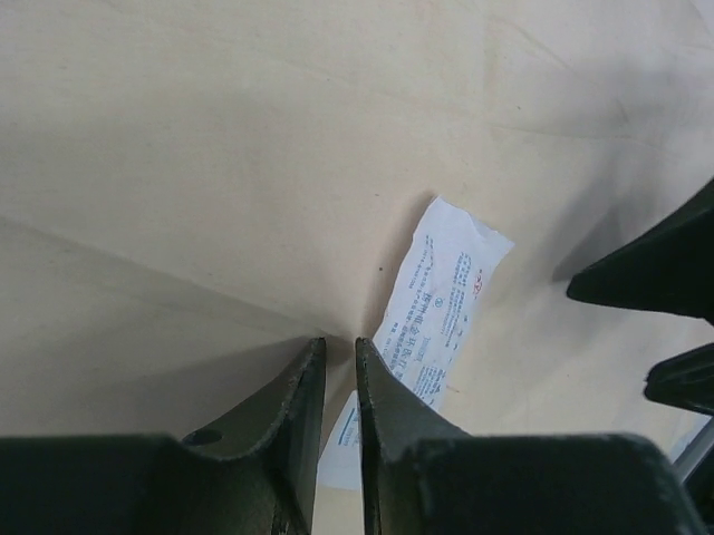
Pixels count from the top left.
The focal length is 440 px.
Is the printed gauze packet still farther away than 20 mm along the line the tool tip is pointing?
Yes

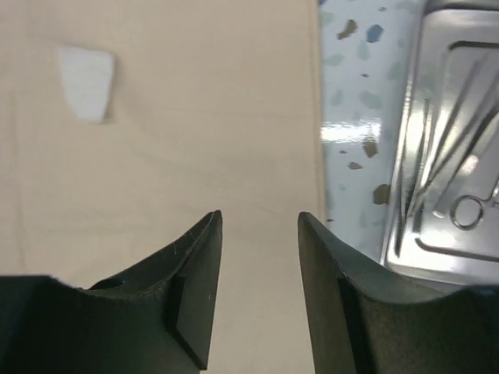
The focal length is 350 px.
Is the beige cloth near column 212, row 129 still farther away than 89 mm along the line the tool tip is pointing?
Yes

